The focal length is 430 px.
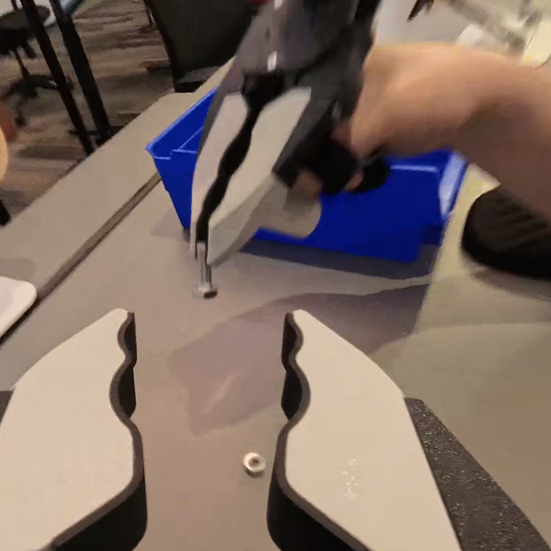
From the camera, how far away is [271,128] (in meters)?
0.223

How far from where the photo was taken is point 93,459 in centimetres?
6.8

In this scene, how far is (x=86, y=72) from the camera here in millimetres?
2455

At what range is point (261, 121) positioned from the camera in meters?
0.229

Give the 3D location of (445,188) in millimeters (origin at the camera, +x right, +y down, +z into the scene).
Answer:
(151, -73, 443)

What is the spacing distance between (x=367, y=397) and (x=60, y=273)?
18.55 inches

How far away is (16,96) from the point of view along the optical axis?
3460 millimetres

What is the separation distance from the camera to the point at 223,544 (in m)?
0.243

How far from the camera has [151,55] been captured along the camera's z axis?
12.700ft

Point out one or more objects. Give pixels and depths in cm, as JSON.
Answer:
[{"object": "table", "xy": [530, 410], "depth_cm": 30.9}]

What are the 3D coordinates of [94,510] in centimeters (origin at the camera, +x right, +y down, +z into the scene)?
(-2.9, 3.7, 5.9)

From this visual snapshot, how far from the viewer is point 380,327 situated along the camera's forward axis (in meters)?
0.377
